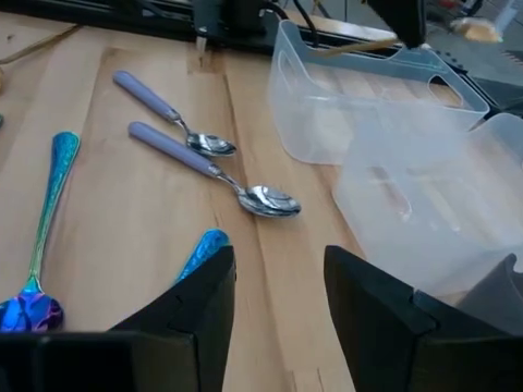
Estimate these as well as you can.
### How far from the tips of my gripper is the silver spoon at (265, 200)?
The fingertips are 6.7 in from the silver spoon at (265, 200).

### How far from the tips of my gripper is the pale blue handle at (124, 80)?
The fingertips are 11.8 in from the pale blue handle at (124, 80).

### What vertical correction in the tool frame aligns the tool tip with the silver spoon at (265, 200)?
The gripper's vertical error to the silver spoon at (265, 200), expressed in its own frame, is 1.8 in down.

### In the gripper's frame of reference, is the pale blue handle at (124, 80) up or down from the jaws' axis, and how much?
The TCP, moving up or down in the end effector's frame to center on the pale blue handle at (124, 80), needs to go 1.7 in up.

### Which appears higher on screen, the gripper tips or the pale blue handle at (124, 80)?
The pale blue handle at (124, 80) is higher in the photo.

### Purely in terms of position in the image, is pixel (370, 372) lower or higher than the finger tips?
Pixel (370, 372) is lower in the image.

